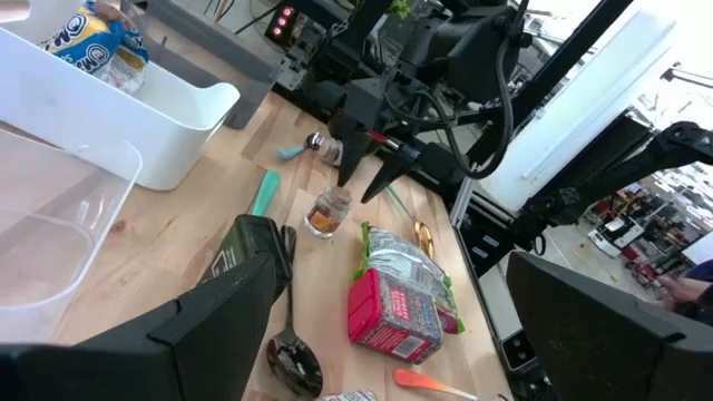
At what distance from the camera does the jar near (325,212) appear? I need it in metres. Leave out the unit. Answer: 0.42
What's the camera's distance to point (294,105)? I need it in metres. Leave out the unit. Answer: 0.72
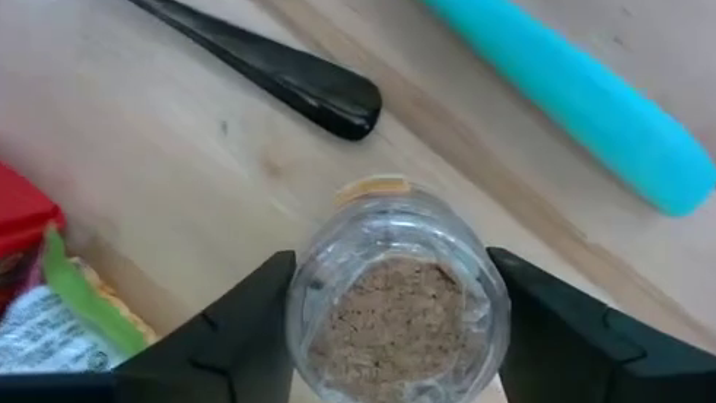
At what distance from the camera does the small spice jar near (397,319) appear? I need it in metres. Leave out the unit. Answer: 0.09
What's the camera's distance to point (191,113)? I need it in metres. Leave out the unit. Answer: 0.14
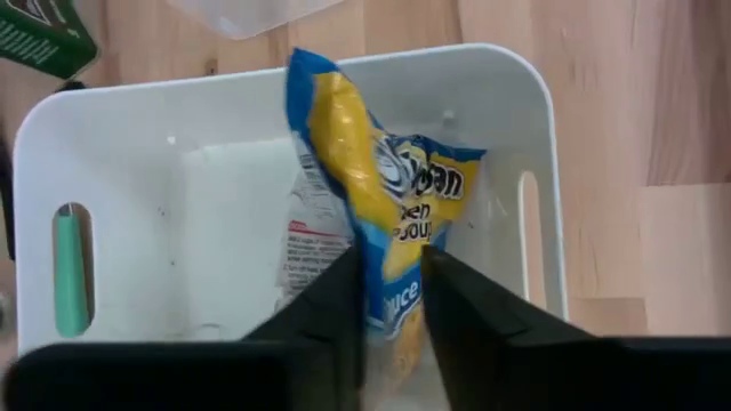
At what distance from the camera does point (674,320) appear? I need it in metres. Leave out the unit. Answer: 0.18
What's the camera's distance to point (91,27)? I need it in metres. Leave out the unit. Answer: 0.23
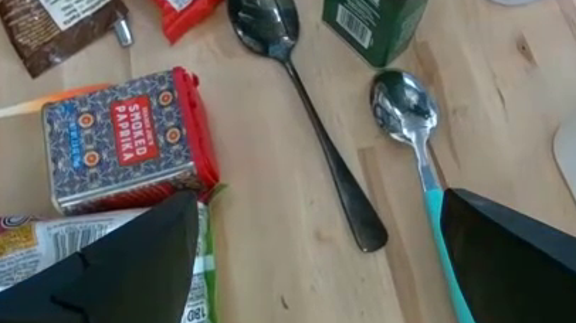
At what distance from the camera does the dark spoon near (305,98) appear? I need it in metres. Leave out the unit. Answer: 0.29
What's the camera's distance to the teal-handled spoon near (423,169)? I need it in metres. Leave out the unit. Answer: 0.28
